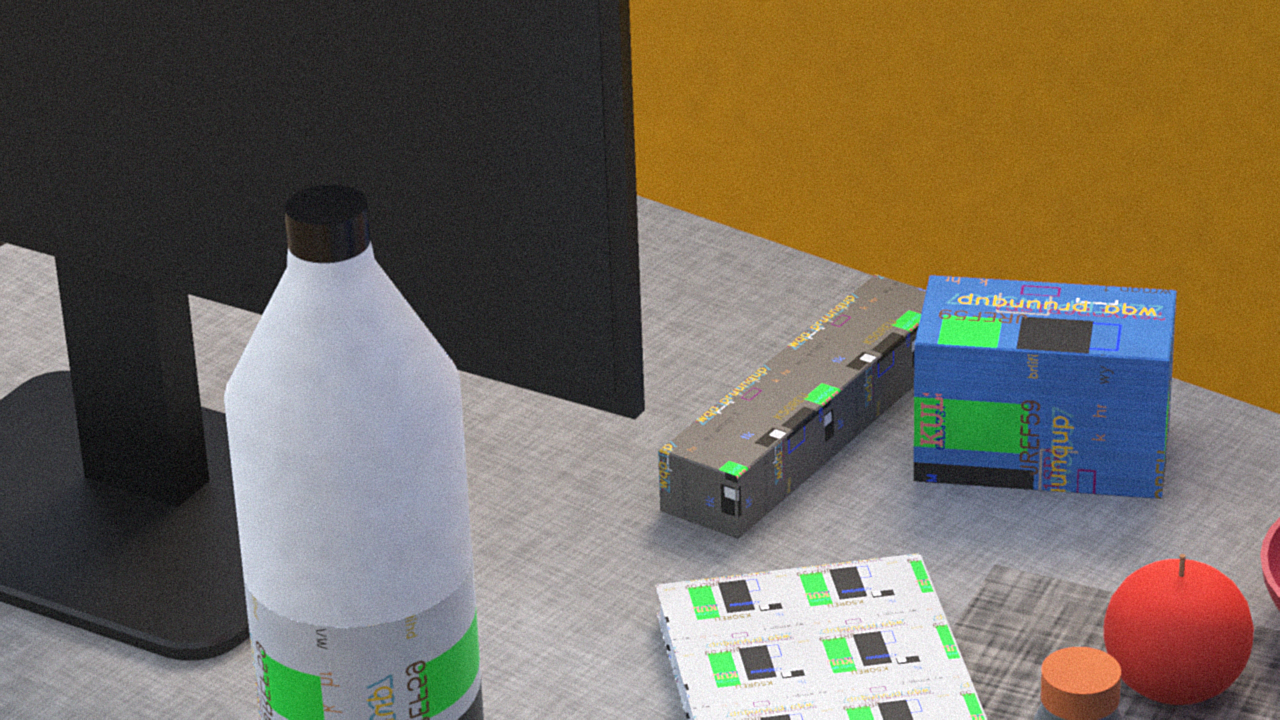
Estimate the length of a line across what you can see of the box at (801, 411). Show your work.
Actual size ≈ 5.5 cm
Edge pixels: (763, 365), (836, 453)
Apparent size = sqrt((836 - 763)^2 + (453 - 365)^2) = 114 px
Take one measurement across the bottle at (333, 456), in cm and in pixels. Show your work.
Actual size ≈ 8.7 cm
Edge pixels: (231, 464), (464, 448)
Apparent size = sqrt((464 - 231)^2 + (464 - 448)^2) = 234 px
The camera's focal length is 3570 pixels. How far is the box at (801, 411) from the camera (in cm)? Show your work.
Distance = focal length * actual size / apparent size = 3570 * 5.5 / 114 = 172.2 cm
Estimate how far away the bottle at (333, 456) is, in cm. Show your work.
Distance = focal length * actual size / apparent size = 3570 * 8.7 / 234 = 132.7 cm
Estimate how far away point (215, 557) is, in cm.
163.5
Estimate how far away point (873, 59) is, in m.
2.136
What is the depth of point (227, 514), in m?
1.664
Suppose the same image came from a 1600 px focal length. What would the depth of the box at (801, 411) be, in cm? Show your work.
Distance = focal length * actual size / apparent size = 1600 * 5.5 / 114 = 77.2 cm
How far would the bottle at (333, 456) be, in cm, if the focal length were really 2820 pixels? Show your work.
Distance = focal length * actual size / apparent size = 2820 * 8.7 / 234 = 104.8 cm
